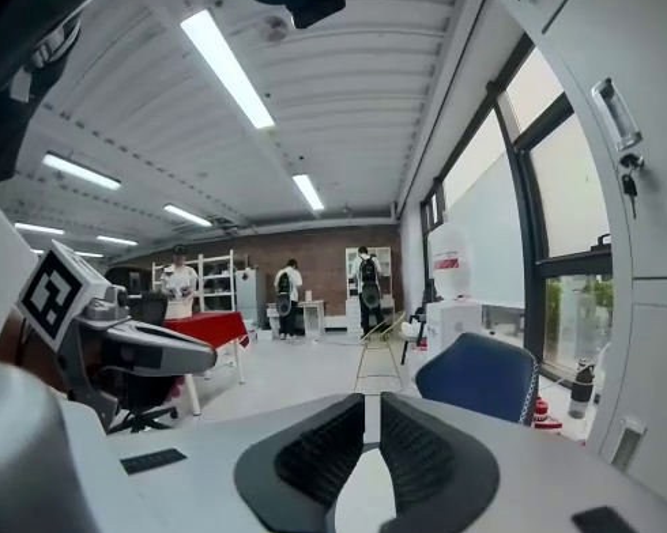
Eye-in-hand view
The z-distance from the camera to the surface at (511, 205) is 124 centimeters.
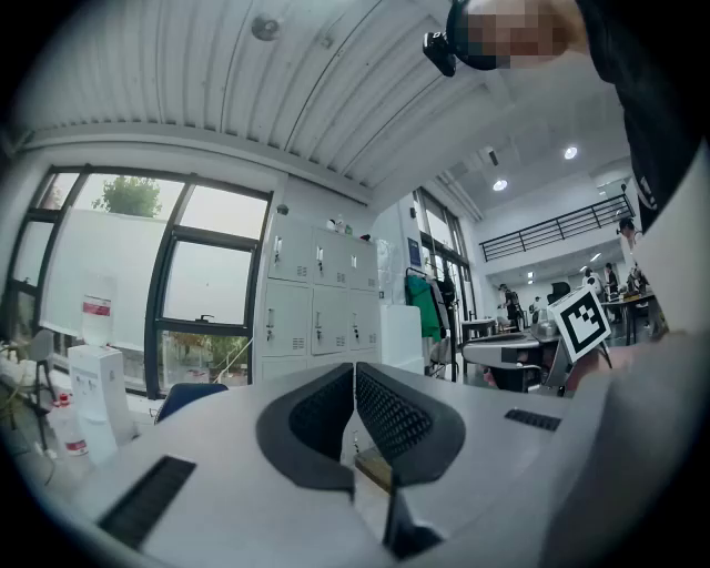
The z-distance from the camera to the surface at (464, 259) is 535 centimeters.
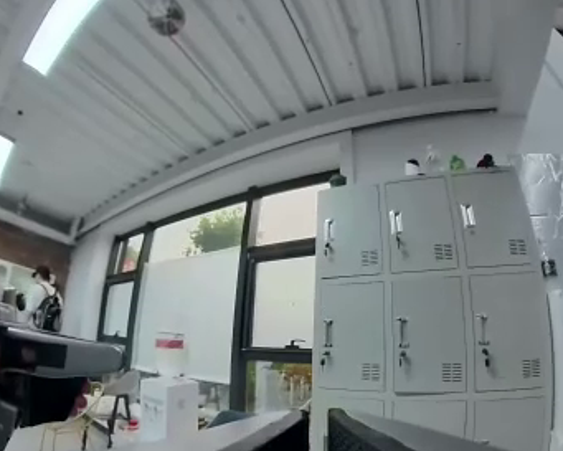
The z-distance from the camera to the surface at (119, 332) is 297 centimeters.
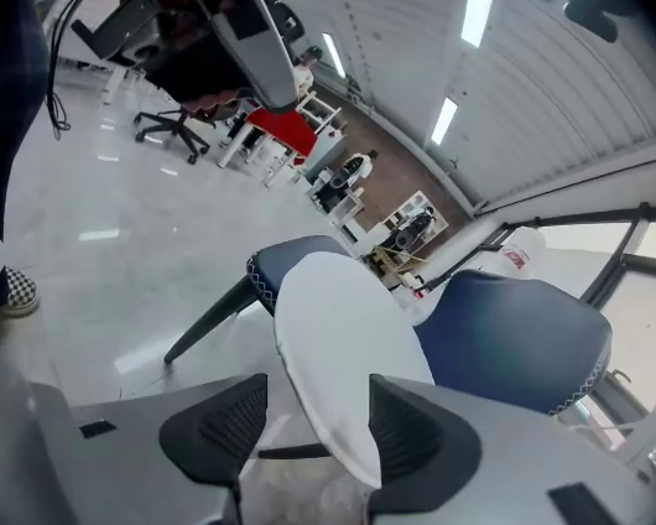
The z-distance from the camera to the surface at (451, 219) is 409 centimeters.
